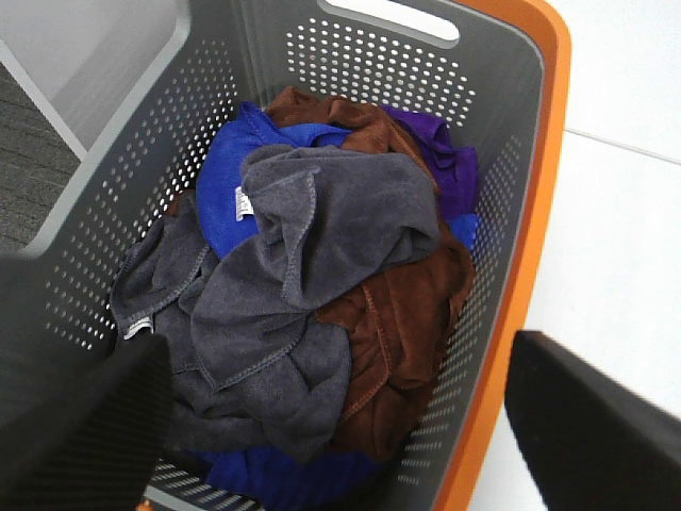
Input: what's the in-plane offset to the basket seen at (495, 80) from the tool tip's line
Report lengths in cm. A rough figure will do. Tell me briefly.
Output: About 13 centimetres right and 4 centimetres up.
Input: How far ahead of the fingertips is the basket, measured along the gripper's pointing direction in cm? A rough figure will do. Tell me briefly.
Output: 32 centimetres from the fingertips.
